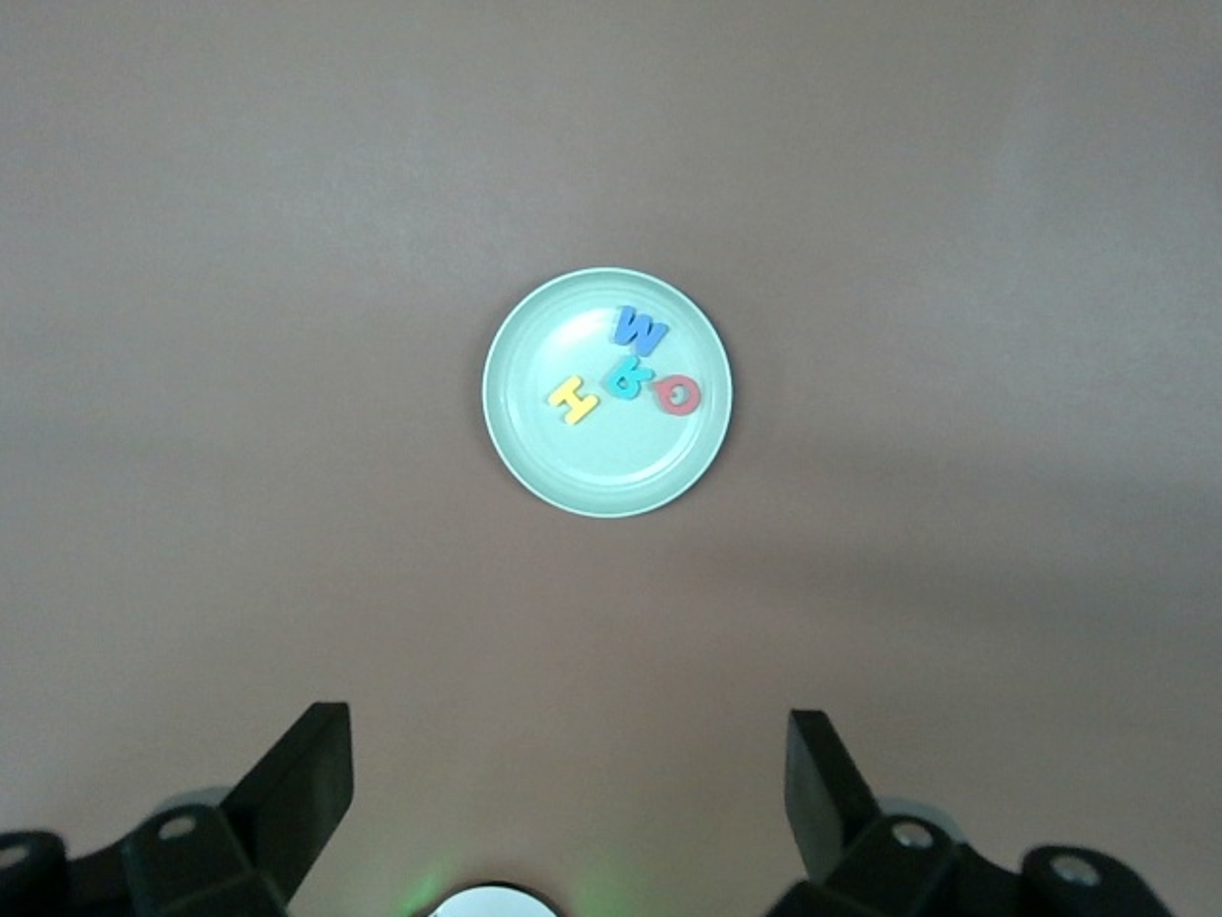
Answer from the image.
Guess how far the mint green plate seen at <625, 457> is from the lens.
The mint green plate seen at <625, 457> sits about 62 centimetres away.
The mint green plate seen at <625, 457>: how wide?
Just about 20 centimetres.
